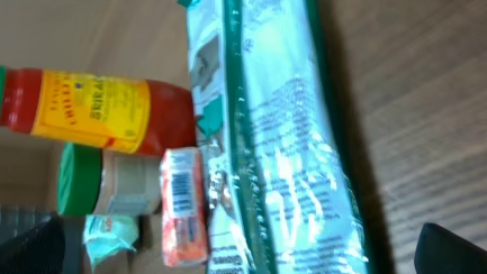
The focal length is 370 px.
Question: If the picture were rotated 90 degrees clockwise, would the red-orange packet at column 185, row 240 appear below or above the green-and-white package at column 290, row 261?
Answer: Above.

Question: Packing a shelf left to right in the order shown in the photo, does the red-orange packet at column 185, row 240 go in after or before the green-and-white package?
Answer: Before.

